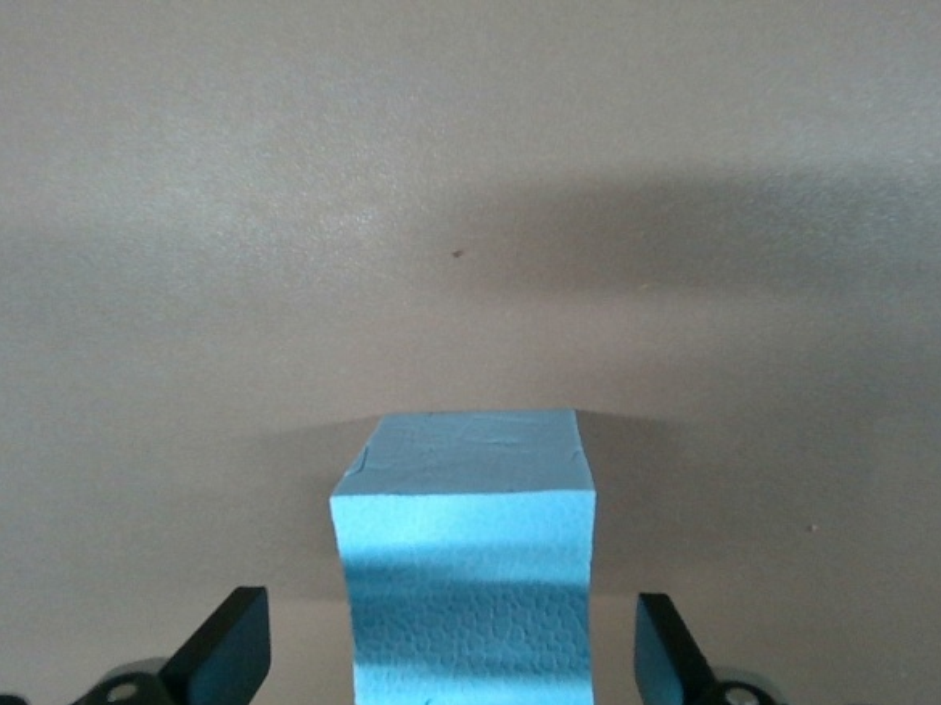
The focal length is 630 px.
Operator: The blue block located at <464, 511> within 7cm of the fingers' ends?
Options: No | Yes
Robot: Yes
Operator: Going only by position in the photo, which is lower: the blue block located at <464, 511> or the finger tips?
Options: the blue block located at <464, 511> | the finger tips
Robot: the finger tips
